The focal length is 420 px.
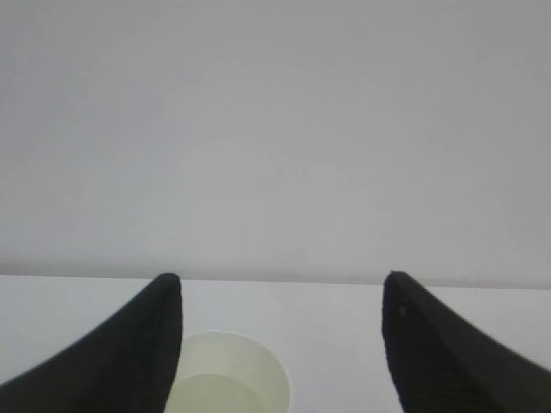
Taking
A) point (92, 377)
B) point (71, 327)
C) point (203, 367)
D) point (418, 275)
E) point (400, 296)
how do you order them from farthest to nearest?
1. point (418, 275)
2. point (71, 327)
3. point (203, 367)
4. point (400, 296)
5. point (92, 377)

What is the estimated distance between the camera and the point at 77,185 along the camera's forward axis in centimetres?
45.6

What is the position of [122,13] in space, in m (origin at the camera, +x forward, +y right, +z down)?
(0.384, -0.137, -0.161)

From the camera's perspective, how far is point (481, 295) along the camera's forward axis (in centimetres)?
63.1

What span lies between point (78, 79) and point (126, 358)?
0.386 m

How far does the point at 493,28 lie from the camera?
0.460 m

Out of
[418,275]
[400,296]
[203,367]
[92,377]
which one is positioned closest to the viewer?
[92,377]

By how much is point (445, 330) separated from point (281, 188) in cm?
43.0

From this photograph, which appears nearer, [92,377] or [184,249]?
[92,377]

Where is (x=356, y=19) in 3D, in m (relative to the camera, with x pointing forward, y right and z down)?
(0.428, 0.082, -0.174)

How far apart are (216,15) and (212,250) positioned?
278 millimetres

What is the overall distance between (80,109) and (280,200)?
240mm

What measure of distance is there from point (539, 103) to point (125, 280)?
1.771ft

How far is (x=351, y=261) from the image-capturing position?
1.959 feet

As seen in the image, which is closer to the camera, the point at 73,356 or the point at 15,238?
the point at 73,356

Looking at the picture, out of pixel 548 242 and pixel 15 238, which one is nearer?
pixel 15 238

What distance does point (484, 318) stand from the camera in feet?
1.909

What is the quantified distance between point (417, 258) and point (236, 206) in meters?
0.282

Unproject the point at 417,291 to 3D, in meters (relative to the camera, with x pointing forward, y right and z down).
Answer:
(0.100, 0.034, 0.023)

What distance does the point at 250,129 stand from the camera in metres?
0.465

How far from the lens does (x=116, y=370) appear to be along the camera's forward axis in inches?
2.95

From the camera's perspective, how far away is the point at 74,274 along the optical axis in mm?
513

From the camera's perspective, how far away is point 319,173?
0.512 metres
